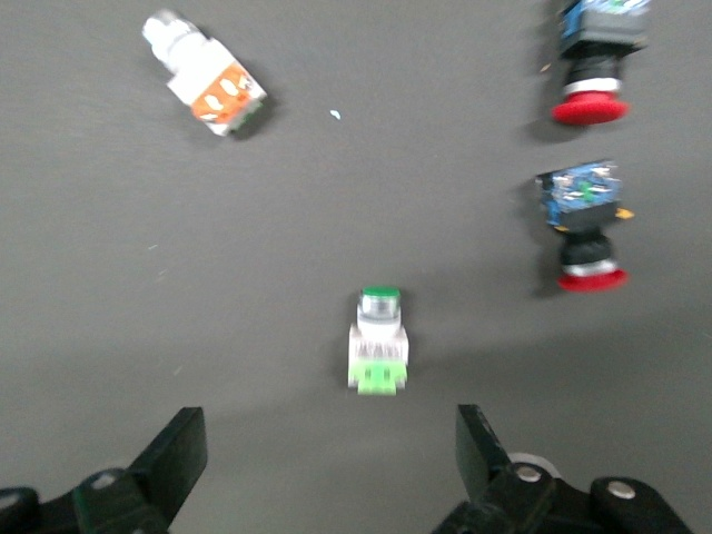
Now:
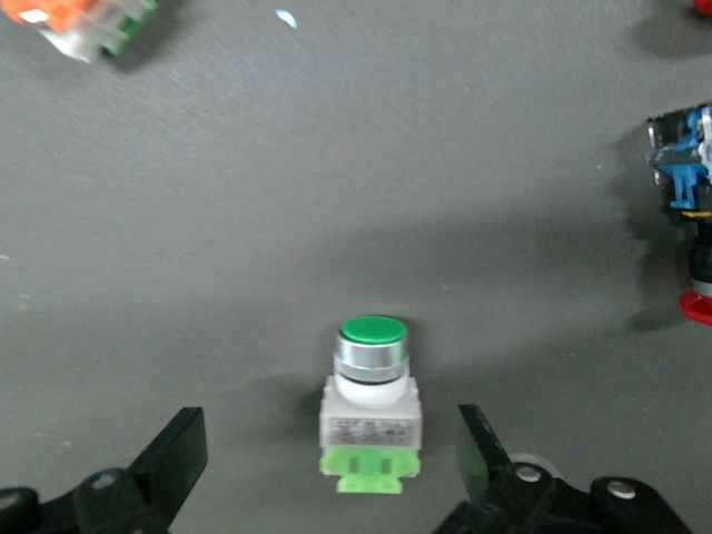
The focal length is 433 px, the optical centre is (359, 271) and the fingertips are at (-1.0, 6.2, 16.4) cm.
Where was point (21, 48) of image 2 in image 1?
[182, 126]
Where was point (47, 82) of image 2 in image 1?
[192, 145]
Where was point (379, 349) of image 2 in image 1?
[384, 303]
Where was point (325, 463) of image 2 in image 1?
[351, 373]
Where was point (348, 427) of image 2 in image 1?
[365, 349]
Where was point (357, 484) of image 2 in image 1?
[369, 388]
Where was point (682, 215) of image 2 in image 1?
[555, 229]
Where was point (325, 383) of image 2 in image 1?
[352, 325]
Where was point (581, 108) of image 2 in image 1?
[500, 168]
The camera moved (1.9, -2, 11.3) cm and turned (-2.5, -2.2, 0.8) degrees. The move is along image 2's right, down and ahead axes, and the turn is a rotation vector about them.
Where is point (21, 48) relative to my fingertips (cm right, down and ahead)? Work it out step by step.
Same point in image 1: (182, 126)
Lens distortion: small
Without the rotation = (182, 126) rotated by (2.5, 2.2, -0.8) degrees = (196, 109)
Shift in x = 196 - 21 = 175 px
Pixels from centre = 196 - 359 = -163 px
Depth = (focal length · move right - pixels from centre · move ahead) / shift = (433 · 1.9 - (-163) · 11.3) / 175 = (822.7 - (-1841.9)) / 175 = 2664.6 / 175 = 15.2 cm
Right of the camera ≈ -12.0 cm
Down from the camera ≈ -7.9 cm
From the fingertips = (right, down, depth) - fingertips = (-12.0, -7.9, 15.2) - (-1.0, 6.2, 16.4) = (-11.0, -14.1, -1.2) cm
If I closed now, would that point be between the fingertips? no
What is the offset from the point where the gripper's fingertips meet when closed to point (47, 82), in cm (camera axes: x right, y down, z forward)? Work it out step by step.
Same point in image 1: (192, 145)
Lens distortion: small
Without the rotation = (192, 145) rotated by (2.5, 2.2, -0.8) degrees = (207, 128)
Shift in x = 207 - 47 = 160 px
Pixels from centre = 207 - 359 = -152 px
Depth = (focal length · move right - pixels from centre · move ahead) / shift = (433 · 1.9 - (-152) · 11.3) / 160 = (822.7 - (-1717.6)) / 160 = 2540.3 / 160 = 15.9 cm
Right of the camera ≈ -11.6 cm
Down from the camera ≈ -7.0 cm
From the fingertips = (right, down, depth) - fingertips = (-11.6, -7.0, 15.9) - (-1.0, 6.2, 16.4) = (-10.6, -13.2, -0.5) cm
If I closed now, would that point be between the fingertips? no
